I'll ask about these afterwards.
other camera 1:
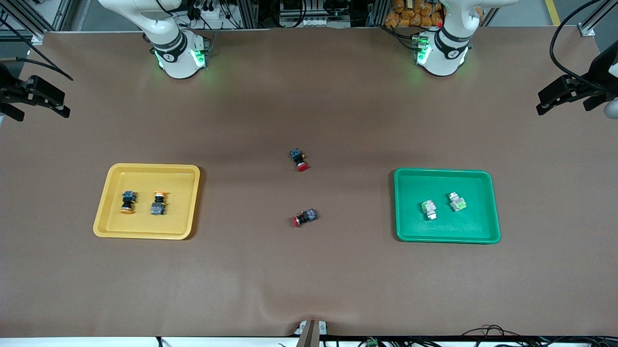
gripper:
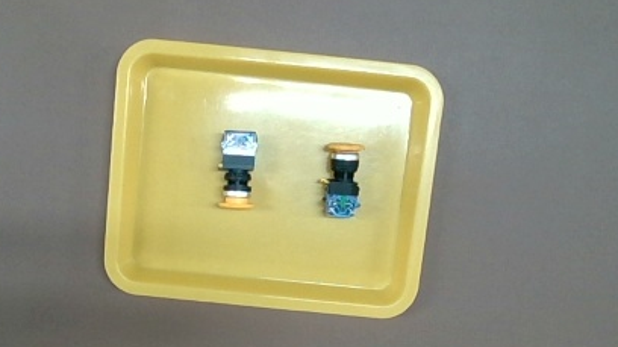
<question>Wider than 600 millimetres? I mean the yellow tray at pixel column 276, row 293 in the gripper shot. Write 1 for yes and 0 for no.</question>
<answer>0</answer>
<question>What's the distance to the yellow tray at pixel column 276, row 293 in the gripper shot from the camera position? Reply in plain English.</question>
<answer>Approximately 629 millimetres.</answer>
